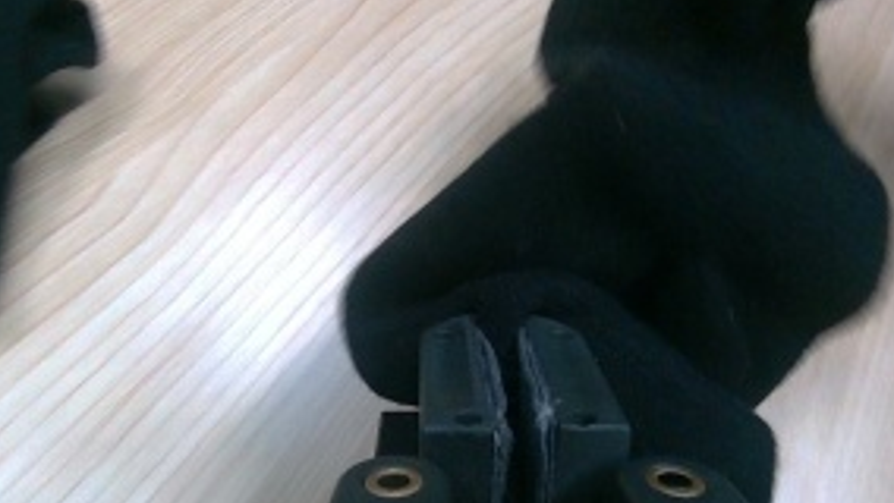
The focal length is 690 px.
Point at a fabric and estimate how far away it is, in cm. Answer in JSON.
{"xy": [665, 218], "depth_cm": 11.6}
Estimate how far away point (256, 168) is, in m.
0.200
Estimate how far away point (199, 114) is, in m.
0.207
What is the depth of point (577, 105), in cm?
11.9
